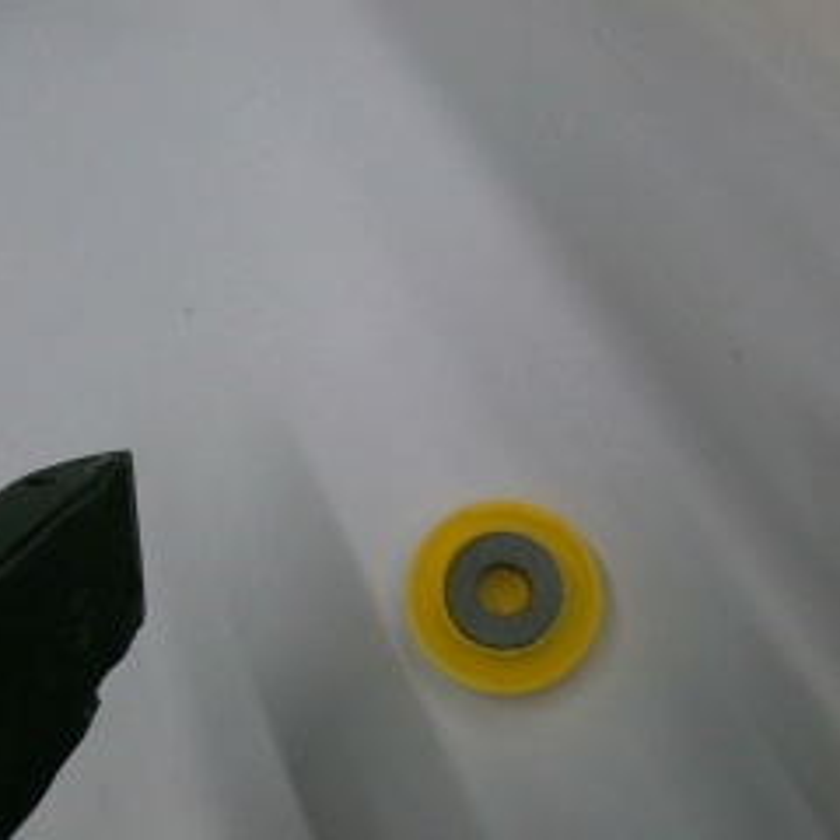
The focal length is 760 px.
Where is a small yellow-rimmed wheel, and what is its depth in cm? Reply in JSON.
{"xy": [502, 579], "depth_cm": 12.2}
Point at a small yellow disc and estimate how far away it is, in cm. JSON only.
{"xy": [491, 670], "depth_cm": 11.5}
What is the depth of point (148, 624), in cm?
12.4
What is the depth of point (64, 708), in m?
0.073
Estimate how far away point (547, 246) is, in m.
0.152
